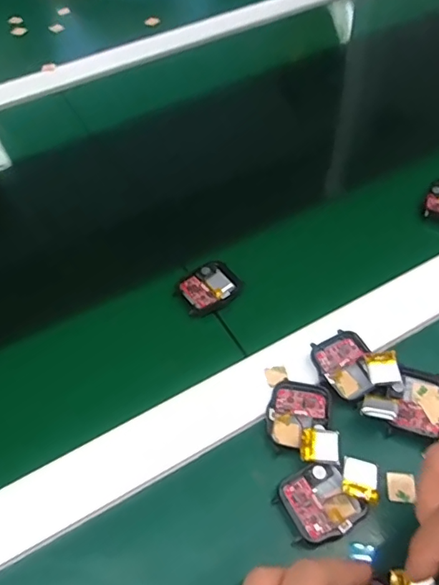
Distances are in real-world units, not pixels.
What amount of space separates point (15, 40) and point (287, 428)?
1.996 feet

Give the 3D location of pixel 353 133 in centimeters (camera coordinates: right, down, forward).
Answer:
(24.7, -29.4, 92.8)

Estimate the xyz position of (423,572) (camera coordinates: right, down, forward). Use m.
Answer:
(0.091, 0.125, 0.226)

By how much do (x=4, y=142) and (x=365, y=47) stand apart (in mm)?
712

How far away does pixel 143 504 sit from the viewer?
3.087 feet

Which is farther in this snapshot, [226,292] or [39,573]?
[39,573]

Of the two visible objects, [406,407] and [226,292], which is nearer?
[406,407]

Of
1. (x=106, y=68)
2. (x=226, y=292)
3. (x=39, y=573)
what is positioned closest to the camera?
(x=226, y=292)

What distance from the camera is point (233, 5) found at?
719 mm

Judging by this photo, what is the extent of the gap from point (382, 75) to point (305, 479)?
2.540 ft

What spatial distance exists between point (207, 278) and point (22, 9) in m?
0.557

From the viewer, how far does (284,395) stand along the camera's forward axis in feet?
1.035

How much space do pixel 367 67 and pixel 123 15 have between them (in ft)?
1.331

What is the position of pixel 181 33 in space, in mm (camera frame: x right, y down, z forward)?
(-49, -332, 637)

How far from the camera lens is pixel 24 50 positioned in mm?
627

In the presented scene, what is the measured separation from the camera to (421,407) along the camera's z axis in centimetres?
30.9

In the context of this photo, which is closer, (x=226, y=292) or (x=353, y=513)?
(x=353, y=513)

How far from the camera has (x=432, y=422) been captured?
0.301 metres

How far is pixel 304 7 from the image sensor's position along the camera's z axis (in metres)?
0.699

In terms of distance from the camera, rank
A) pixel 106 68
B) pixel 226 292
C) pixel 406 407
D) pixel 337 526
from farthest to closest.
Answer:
pixel 106 68 → pixel 226 292 → pixel 406 407 → pixel 337 526

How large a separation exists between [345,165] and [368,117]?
0.329 feet

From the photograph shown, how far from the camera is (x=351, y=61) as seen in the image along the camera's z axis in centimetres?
83.2

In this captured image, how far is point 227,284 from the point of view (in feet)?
1.234
